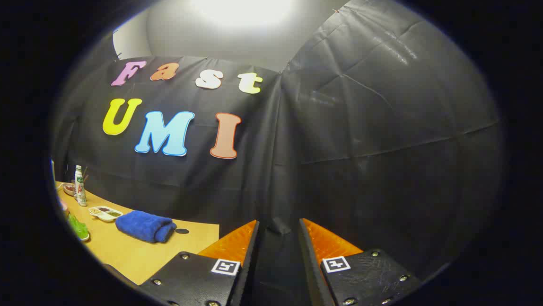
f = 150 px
1. Which one is closer up, the point at <333, 259> or the point at <274, 84>?
The point at <333, 259>
2. Along the viewing direction, how far away is the point at <330, 243>? Don't use digits.
Eighty-two millimetres
3. Looking at this photo, what's the depth of the point at <270, 72>? Don't use digits.
Six hundred ninety-six millimetres
4. Find which of the point at <290, 78> and the point at <319, 265> lies farther from the camera.
The point at <290, 78>
5. What depth does the camera see the point at <247, 265> at? Don't use digits.
Sixty-one millimetres
6. what's the real distance the point at <247, 265> to the point at <319, 265>
Don't use digits.
Thirty-nine millimetres
